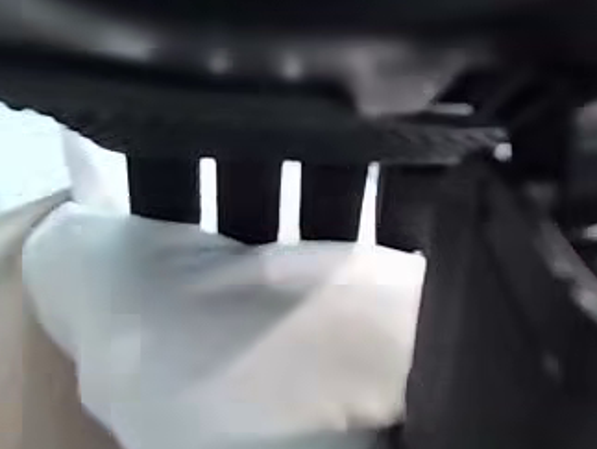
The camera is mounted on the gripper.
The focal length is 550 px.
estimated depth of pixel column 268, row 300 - 10.5 cm.
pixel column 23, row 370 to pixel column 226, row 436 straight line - 9.6 cm.
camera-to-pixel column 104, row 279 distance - 11.7 cm.
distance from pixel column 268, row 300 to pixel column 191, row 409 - 2.5 cm.
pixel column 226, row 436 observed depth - 9.7 cm.
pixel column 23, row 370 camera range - 16.1 cm.
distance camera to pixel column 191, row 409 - 9.9 cm.
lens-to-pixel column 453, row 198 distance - 6.5 cm.
